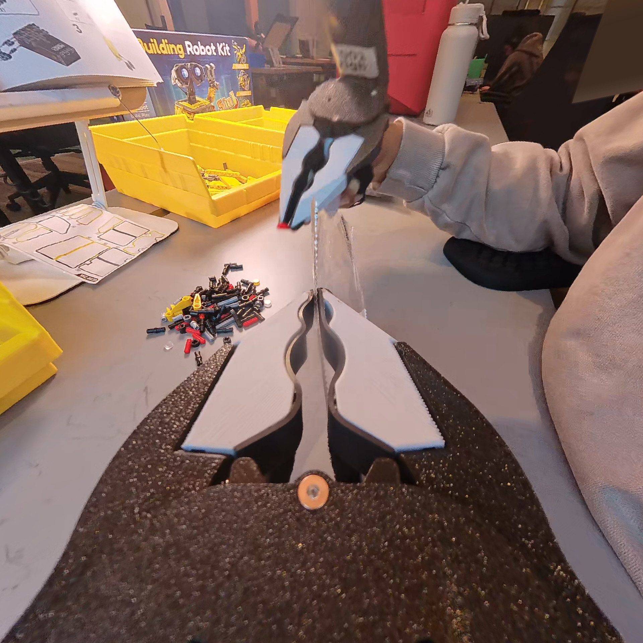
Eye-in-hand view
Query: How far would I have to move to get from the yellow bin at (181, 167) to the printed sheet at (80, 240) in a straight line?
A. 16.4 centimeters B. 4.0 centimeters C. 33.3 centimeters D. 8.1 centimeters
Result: A
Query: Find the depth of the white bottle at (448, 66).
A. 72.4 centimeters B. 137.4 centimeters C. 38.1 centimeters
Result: A
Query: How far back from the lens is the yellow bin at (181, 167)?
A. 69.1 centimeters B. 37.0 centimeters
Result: B
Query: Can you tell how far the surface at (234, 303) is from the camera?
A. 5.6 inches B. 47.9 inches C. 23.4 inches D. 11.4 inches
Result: D
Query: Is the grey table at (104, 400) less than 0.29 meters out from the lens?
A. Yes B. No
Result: A
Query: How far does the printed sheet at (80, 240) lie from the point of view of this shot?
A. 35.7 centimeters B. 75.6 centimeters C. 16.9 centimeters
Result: A
